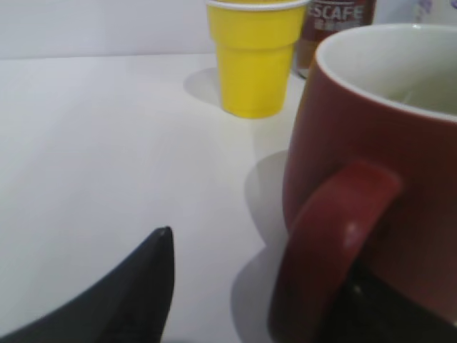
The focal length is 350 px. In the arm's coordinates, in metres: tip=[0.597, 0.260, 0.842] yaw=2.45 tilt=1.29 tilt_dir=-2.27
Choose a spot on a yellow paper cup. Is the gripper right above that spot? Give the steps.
Yellow paper cup: pixel (253, 58)
Spot straight below the gripper: (234, 303)
Error right in the image ≈ 0.011 m
Error up in the image ≈ 0.137 m
Image right, in the arm's axes = (cos(yaw), sin(yaw)) = (cos(2.45), sin(2.45)) = (-0.770, 0.638)
Image up, in the arm's axes = (-sin(yaw), cos(yaw)) = (-0.638, -0.770)
Move = error right × image right + error up × image up = 0.011 × (-0.770, 0.638) + 0.137 × (-0.638, -0.770) = (-0.096, -0.098) m
New position = tip + move = (0.597, 0.260) + (-0.096, -0.098) = (0.501, 0.162) m
Length of the move = √((-0.096)² + (-0.098)²) = 0.137 m
Lined up (within 0.02 m)? 0.137 ≥ 0.02, so no
